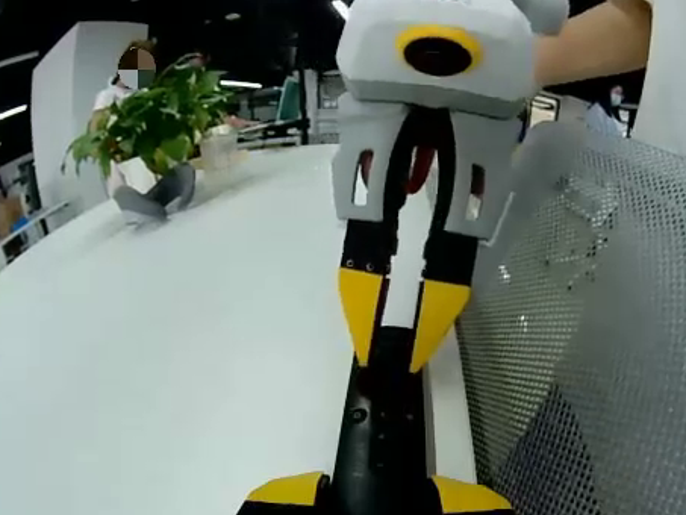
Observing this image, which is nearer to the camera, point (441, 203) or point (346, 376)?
point (441, 203)

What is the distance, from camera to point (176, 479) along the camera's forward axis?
11.3 cm

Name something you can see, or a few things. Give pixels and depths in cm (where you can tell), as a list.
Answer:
- grey pot [153, 193]
- leafy green plant [153, 121]: 49.7 cm
- black remote control [380, 471]: 10.3 cm

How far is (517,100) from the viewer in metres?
0.11

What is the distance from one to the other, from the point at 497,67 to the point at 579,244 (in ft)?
0.39

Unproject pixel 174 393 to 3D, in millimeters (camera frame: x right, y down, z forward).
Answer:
(-107, 77, 165)

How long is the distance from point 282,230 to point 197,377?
0.24m

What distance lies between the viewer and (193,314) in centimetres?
24.1

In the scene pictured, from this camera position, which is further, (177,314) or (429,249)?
(177,314)

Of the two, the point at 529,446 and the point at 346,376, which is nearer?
the point at 529,446

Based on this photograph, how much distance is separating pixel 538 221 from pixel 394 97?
135 mm

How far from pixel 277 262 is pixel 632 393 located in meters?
0.30

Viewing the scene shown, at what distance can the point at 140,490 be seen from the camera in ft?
0.34

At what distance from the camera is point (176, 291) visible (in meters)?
0.28

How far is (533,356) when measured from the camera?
0.505 ft

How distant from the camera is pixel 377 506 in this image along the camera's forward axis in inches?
3.41

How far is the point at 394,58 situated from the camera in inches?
4.35

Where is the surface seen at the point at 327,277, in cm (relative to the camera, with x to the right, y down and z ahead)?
(-1.3, 1.8, 27.9)
